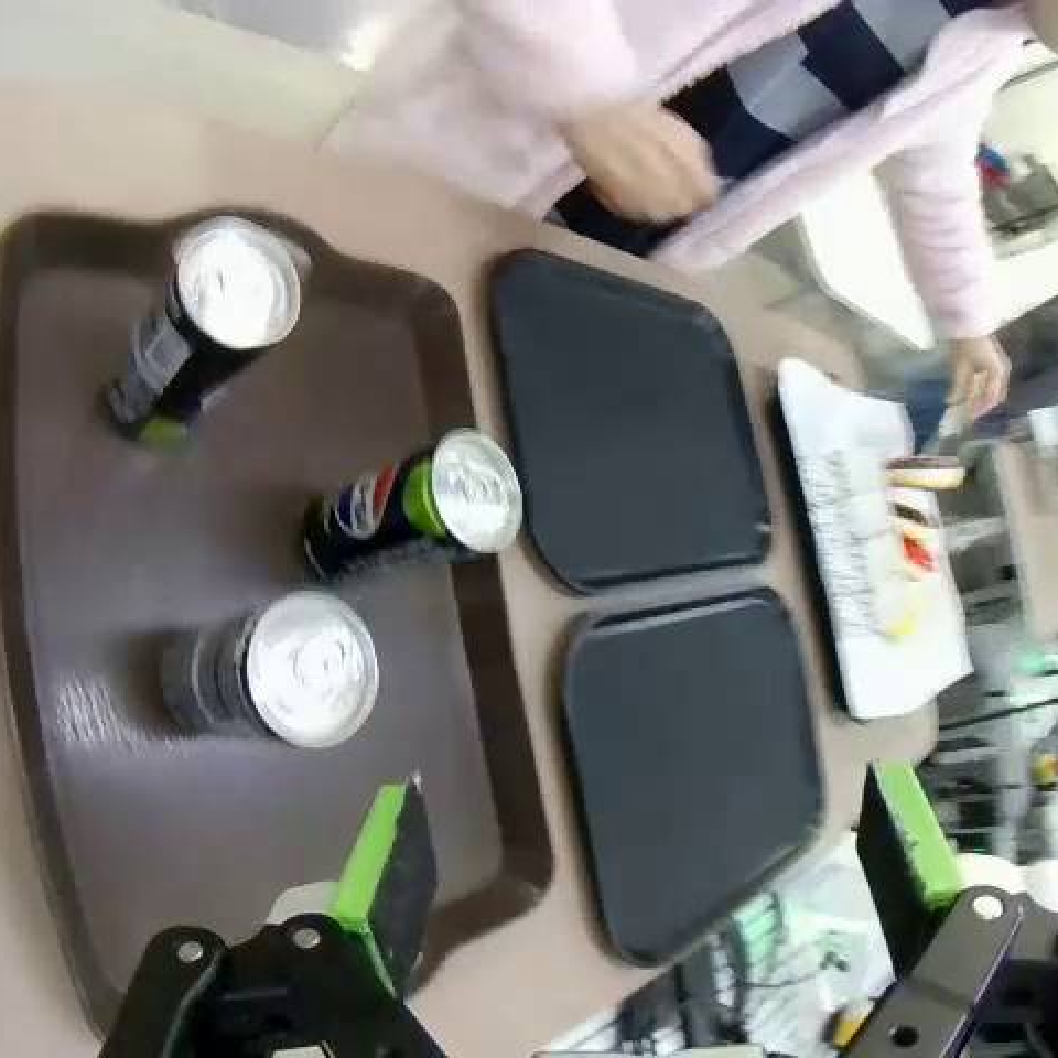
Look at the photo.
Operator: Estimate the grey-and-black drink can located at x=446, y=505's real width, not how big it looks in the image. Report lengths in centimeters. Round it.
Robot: The grey-and-black drink can located at x=446, y=505 has a width of 4 centimeters.
